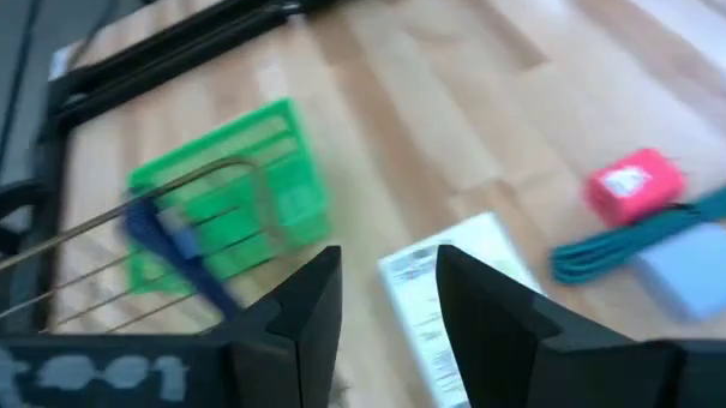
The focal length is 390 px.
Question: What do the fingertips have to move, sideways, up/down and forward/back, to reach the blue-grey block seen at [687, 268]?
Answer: 17.0 centimeters right, then 5.4 centimeters down, then 8.8 centimeters forward

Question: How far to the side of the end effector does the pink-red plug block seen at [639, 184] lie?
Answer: 15.8 centimeters right

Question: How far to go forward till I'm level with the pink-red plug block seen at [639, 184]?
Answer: 12.3 centimeters

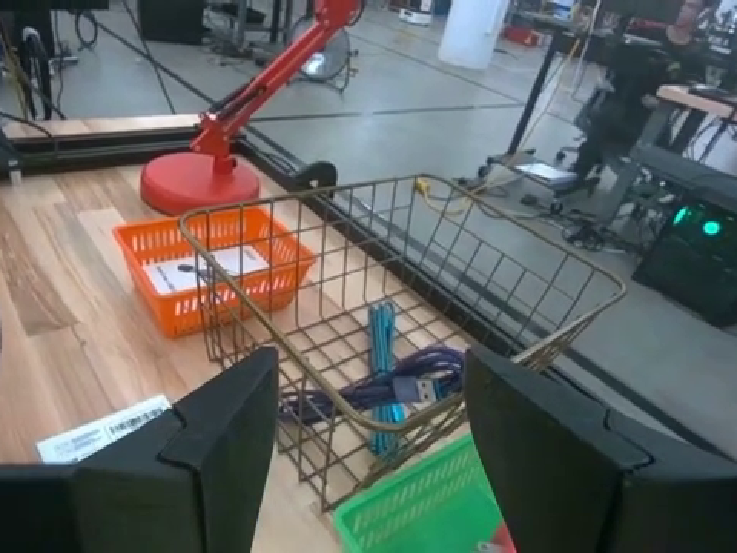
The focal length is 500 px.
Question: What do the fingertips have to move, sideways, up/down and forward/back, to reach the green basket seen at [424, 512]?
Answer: 5.2 centimeters right, then 19.5 centimeters down, then 15.0 centimeters forward

